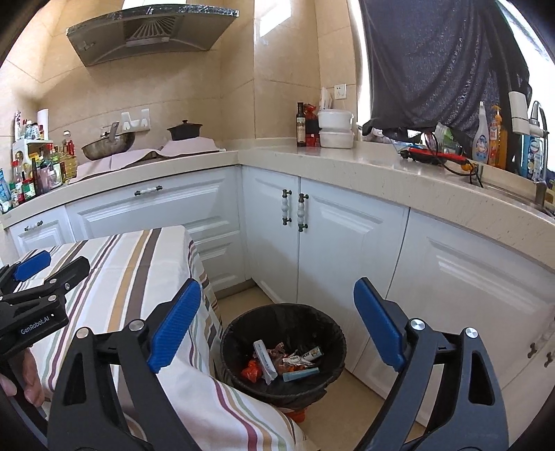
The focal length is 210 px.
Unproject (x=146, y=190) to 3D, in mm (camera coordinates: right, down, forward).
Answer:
(-505, -128, 704)

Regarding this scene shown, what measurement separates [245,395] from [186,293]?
304 mm

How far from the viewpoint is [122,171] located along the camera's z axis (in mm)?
627

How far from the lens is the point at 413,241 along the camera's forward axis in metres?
0.365

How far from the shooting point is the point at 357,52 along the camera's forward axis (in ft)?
2.694

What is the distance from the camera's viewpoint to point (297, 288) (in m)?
0.783

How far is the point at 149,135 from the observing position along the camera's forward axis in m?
1.072

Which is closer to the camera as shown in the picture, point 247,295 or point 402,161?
point 402,161

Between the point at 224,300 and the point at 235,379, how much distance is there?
83.8 centimetres

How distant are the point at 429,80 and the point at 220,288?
1.487m

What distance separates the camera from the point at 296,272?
2.494 feet

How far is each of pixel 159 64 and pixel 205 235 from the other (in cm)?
114.9

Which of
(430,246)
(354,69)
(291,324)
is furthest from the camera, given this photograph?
(354,69)

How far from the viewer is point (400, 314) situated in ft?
0.265

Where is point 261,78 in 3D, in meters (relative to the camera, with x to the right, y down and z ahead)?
(-0.082, -0.724, 0.882)

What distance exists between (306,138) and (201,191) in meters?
0.581

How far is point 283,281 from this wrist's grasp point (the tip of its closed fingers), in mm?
756

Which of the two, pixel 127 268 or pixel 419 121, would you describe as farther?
pixel 419 121

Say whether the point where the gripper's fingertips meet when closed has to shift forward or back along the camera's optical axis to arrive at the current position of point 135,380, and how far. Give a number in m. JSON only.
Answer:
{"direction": "back", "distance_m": 0.086}

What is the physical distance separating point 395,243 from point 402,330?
38.6 centimetres

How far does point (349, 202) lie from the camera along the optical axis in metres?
0.486

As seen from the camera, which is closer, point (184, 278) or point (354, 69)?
point (184, 278)

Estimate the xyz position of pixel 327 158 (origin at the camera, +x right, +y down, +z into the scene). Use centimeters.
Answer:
(11.5, -15.1, 46.9)

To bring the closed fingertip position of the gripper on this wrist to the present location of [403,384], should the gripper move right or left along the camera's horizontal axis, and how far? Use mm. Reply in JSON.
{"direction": "right", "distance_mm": 38}

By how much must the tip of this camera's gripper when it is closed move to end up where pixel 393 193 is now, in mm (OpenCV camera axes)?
(213, -94, 223)

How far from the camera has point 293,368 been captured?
1.424ft

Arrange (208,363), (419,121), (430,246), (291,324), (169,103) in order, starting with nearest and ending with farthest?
(430,246) < (208,363) < (291,324) < (419,121) < (169,103)
